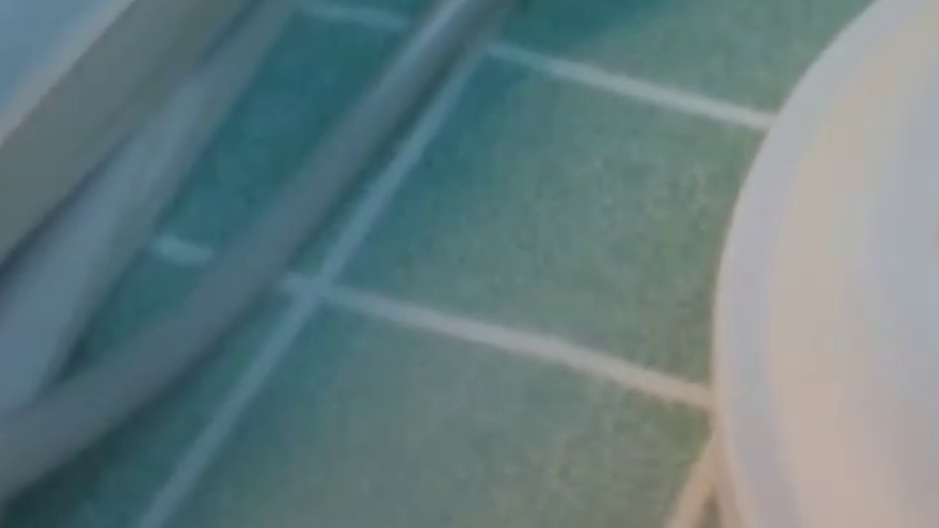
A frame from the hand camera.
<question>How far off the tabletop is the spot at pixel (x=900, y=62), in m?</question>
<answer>0.029</answer>
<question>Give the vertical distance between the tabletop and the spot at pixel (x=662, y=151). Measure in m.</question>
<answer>0.000</answer>
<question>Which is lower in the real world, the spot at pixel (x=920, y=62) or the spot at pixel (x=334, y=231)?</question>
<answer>spot at pixel (x=334, y=231)</answer>
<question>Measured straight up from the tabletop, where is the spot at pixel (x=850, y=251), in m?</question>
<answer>0.030</answer>
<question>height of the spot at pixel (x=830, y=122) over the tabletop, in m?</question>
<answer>0.029</answer>
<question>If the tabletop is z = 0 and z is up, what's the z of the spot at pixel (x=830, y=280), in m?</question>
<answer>0.030</answer>
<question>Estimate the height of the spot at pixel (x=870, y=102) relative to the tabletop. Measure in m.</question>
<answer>0.030</answer>
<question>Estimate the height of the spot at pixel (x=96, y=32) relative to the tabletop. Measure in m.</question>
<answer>0.026</answer>
